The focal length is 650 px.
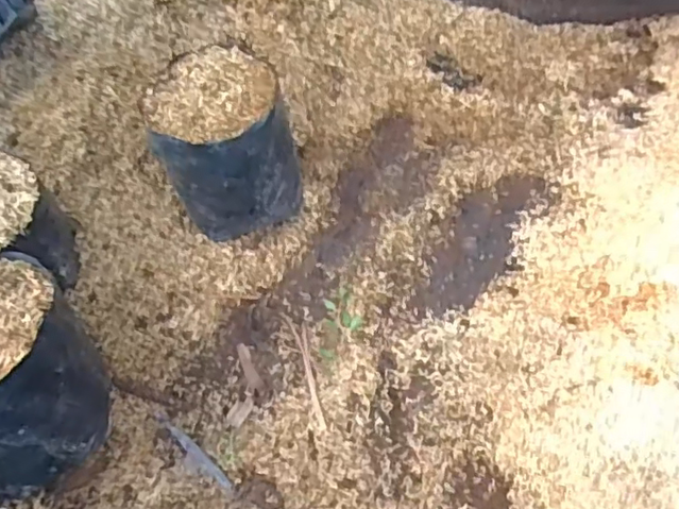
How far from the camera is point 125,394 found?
2.187 ft

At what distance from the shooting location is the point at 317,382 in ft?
2.27

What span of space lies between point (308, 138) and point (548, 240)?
1.128ft

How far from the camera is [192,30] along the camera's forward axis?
902 mm

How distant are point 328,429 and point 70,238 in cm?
35.0

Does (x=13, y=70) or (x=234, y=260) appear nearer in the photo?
(x=234, y=260)

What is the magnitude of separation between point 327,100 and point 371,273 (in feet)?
0.91

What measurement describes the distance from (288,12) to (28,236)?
19.07 inches

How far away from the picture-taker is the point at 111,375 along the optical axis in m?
0.66

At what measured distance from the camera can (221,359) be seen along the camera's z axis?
72.5 centimetres

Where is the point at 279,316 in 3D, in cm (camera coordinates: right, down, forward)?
(-7.0, 7.2, 75.4)

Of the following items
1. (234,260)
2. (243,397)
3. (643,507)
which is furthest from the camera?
(234,260)

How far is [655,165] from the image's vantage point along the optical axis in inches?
32.28

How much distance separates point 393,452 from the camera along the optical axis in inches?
25.77

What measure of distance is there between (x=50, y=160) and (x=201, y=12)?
0.988ft

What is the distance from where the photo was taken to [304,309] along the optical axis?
2.472ft

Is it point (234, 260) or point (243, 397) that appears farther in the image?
point (234, 260)

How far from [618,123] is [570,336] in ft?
1.20

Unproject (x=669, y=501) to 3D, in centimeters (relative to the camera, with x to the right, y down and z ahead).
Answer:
(30.4, 22.8, 60.8)

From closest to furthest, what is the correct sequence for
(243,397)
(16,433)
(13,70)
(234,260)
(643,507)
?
(16,433), (643,507), (243,397), (234,260), (13,70)

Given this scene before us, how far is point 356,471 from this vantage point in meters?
0.64

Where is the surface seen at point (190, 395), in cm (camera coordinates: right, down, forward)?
(-16.3, 15.5, 70.2)

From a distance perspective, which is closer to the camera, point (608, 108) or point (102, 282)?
point (102, 282)
